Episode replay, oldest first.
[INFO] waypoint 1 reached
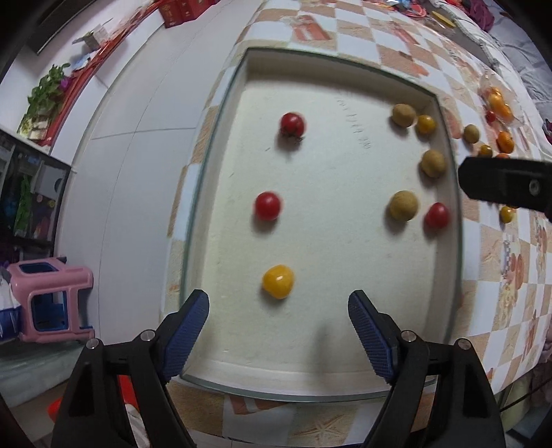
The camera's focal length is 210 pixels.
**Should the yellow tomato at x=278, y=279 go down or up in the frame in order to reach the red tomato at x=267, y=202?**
Up

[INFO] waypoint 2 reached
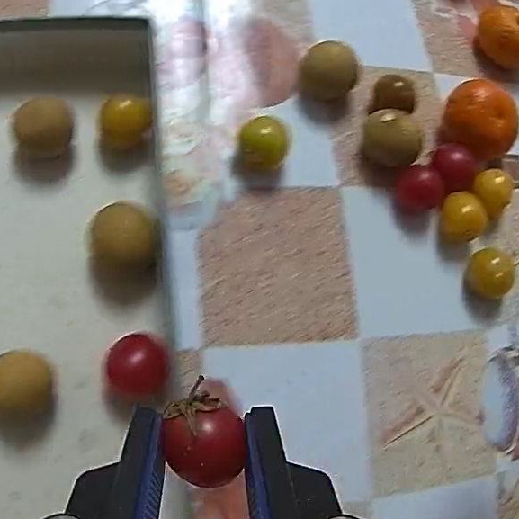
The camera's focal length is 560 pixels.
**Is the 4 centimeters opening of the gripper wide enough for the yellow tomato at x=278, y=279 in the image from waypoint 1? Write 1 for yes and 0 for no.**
1

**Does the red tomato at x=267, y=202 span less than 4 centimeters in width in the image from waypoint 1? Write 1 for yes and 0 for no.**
1

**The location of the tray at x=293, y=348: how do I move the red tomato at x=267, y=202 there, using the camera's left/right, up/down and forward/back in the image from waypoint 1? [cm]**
Right 2 centimeters, down 11 centimeters, forward 1 centimeter

